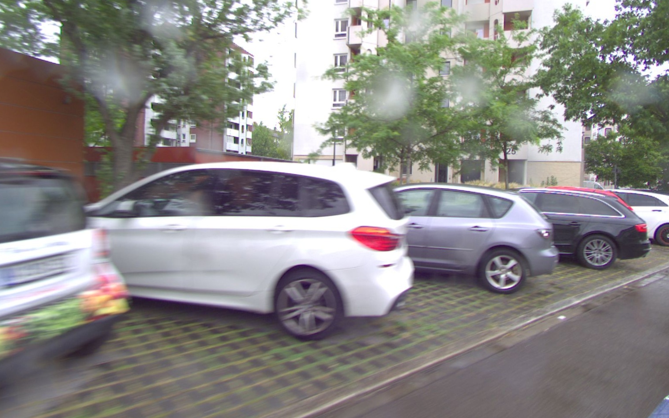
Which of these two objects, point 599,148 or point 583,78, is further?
point 599,148

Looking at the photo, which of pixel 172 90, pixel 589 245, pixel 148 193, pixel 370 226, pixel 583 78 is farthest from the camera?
pixel 583 78

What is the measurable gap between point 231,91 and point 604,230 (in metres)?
8.39

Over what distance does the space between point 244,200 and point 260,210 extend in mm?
262

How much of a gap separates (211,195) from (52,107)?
8010 millimetres

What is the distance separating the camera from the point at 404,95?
13472 millimetres

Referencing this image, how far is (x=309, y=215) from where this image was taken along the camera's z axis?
13.5ft

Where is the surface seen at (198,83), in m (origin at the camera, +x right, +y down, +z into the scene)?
(-3.03, -2.67, 9.42)

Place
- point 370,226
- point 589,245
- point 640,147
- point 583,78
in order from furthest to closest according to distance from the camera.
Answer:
point 640,147 → point 583,78 → point 589,245 → point 370,226

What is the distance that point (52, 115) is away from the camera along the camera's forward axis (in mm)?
9984

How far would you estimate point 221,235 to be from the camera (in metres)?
4.24

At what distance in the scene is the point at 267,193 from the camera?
4.22 m

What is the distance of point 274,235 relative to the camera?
13.5 feet

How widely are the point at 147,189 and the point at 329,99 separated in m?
29.7

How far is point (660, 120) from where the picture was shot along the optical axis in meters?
17.1

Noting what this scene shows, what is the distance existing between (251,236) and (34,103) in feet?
27.6

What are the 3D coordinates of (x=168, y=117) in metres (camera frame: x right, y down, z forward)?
(-3.87, -2.04, 9.92)

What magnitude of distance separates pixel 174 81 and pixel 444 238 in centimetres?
679

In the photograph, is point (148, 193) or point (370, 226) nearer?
point (370, 226)

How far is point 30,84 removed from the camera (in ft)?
31.0

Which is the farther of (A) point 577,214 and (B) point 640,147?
(B) point 640,147

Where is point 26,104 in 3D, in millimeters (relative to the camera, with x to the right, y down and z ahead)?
(-6817, -2229, 9407)

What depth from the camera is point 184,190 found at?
5.34 meters
